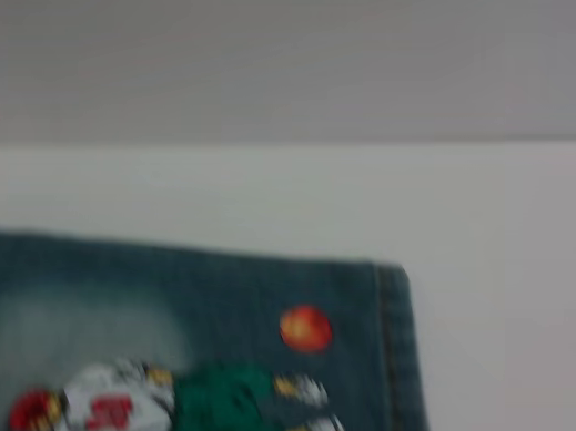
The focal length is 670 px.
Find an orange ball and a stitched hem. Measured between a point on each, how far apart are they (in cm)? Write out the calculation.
Orange ball: pixel (306, 328), depth ≈ 36.2 cm
Stitched hem: pixel (398, 382), depth ≈ 33.5 cm
Gap across the image ≈ 4.8 cm
Depth gap = 36.2 - 33.5 = 2.7 cm
Distance = √(gap across the image² + depth gap²) = √(4.8² + 2.7²) = 5.5 cm
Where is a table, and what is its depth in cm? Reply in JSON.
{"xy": [487, 239], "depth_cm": 40.6}
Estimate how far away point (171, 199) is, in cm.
45.8
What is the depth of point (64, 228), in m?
0.446
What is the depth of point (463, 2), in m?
0.394
